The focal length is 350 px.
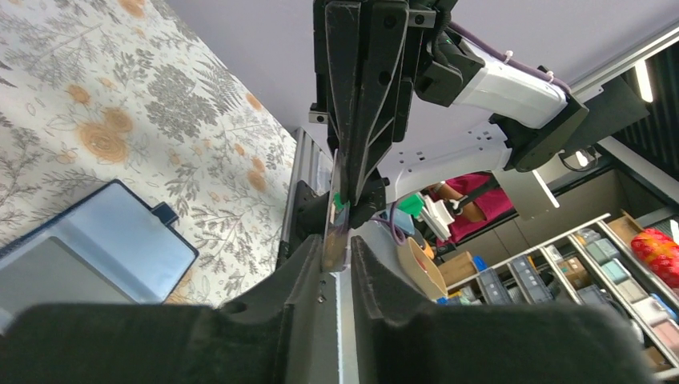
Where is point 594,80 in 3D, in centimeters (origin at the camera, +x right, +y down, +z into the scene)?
(56.3, -25.6, 75.6)

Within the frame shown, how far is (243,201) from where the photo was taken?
466 mm

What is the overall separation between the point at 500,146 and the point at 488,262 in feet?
14.427

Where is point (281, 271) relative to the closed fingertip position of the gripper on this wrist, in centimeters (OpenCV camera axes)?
(-1.5, 0.3, -5.0)

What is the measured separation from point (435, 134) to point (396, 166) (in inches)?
14.03

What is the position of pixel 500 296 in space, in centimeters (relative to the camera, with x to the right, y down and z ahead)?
(184.5, 117.2, 397.6)

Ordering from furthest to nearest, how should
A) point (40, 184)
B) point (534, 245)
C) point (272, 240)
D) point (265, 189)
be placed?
point (534, 245)
point (265, 189)
point (272, 240)
point (40, 184)

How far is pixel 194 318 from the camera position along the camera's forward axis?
0.106ft

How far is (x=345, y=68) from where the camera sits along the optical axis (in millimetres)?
218

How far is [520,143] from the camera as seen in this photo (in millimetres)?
488

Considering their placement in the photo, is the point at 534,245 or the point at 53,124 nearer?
the point at 53,124

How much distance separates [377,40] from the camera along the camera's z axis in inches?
8.35

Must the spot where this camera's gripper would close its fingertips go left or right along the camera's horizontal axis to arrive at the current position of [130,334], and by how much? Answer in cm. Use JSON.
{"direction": "left", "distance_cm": 1.7}

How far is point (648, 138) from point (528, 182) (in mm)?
4139

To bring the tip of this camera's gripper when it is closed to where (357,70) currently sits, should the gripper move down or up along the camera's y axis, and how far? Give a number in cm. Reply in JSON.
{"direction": "up", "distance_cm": 9.9}

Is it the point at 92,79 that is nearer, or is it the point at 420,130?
the point at 92,79

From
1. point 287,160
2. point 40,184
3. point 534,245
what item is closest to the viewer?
point 40,184

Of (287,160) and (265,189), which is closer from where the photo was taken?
(265,189)

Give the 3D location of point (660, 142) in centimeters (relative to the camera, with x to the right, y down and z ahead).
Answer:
(346.5, -58.3, 370.0)

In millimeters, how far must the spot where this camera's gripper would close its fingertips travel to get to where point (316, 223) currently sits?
381

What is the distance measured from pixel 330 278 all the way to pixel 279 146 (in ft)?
0.890

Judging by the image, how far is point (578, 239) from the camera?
377.8cm

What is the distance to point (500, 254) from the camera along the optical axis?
4.399 meters

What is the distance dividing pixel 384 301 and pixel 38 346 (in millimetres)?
60

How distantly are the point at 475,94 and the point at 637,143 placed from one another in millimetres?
5056

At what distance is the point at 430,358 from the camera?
0.035 m

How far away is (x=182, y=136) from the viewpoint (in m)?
0.431
